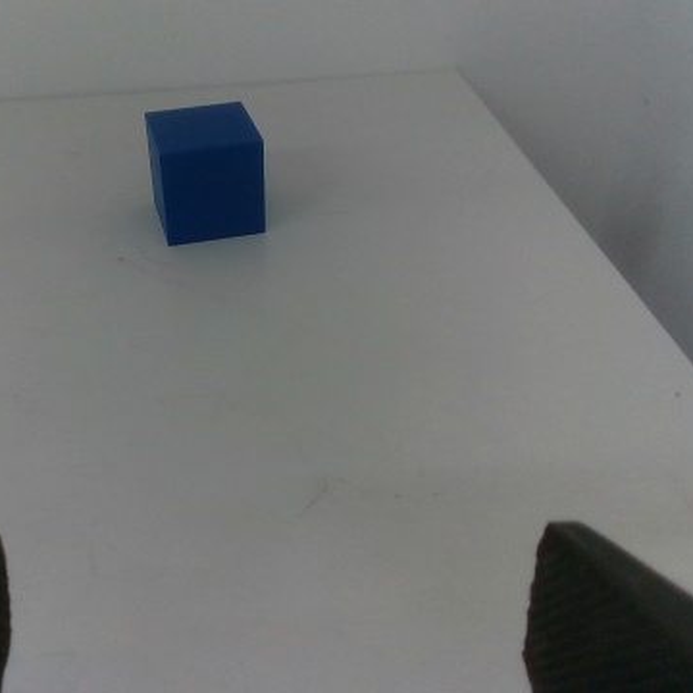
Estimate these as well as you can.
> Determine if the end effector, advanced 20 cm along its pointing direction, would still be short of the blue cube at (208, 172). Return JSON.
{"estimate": true}
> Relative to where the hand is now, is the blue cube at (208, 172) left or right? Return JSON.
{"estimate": "left"}
